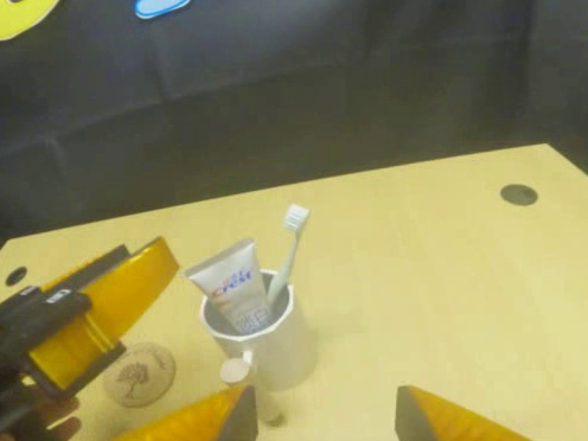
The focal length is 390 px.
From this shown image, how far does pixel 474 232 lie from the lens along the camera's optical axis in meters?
0.42

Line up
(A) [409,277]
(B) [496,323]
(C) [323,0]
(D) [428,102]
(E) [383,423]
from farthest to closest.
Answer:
1. (D) [428,102]
2. (C) [323,0]
3. (A) [409,277]
4. (B) [496,323]
5. (E) [383,423]

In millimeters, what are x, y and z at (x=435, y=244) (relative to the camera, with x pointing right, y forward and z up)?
(163, 419, -32)

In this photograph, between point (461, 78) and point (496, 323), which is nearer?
point (496, 323)

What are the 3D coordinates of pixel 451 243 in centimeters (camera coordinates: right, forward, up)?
(18.1, 41.5, -3.1)

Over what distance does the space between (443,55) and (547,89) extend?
21.4 cm

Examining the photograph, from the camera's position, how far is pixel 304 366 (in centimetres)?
29.8

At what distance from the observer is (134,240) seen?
0.56 m

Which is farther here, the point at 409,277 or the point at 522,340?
the point at 409,277

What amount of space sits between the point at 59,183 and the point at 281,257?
0.58 metres

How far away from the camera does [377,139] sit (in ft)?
2.07

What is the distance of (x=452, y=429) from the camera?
0.326 feet

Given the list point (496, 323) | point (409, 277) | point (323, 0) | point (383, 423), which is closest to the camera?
point (383, 423)

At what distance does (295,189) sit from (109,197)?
410mm

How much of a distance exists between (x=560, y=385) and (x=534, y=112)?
55.8cm

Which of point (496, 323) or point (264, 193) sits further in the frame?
point (264, 193)

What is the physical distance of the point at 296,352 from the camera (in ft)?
0.92

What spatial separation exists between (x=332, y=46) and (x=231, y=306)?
1.632ft

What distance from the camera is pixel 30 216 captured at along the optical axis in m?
0.77

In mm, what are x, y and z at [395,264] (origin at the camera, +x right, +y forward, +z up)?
(111, 407, -56)

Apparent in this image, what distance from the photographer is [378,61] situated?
557 millimetres

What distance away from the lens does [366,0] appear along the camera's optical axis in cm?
50.1

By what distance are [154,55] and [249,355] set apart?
57.3 centimetres
